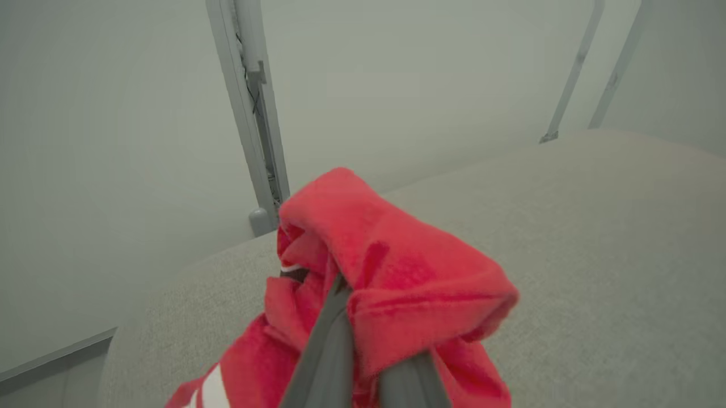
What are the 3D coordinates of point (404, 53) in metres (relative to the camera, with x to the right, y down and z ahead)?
(0.078, -0.337, 0.531)

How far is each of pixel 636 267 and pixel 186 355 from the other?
0.375m

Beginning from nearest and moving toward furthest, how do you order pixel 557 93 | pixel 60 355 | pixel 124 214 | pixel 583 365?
pixel 583 365
pixel 124 214
pixel 60 355
pixel 557 93

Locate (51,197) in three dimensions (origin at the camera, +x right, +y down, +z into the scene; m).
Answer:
(-0.455, -0.045, 0.386)

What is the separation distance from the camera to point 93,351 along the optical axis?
57.3cm

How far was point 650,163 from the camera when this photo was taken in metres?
0.396

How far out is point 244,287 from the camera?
0.251 metres

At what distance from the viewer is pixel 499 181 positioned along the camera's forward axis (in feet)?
1.174

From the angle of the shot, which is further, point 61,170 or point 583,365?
point 61,170

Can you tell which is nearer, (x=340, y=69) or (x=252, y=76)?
(x=252, y=76)

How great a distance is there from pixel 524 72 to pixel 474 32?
221 millimetres

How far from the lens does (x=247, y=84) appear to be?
442mm

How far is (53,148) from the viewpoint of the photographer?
0.360 meters

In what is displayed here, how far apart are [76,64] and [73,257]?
30.5 cm

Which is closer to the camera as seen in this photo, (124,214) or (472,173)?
(472,173)

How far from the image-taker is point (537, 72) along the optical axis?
0.719m

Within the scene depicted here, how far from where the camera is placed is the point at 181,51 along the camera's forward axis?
37.7 cm

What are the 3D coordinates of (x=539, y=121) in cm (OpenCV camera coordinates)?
(54.0, -32.8, 84.5)

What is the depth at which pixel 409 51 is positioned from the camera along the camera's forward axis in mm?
534

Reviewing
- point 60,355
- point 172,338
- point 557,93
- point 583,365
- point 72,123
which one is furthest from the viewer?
point 557,93

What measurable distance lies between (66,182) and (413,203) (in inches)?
19.52

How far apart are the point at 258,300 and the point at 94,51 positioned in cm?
39.0

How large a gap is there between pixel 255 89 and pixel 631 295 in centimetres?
53.6
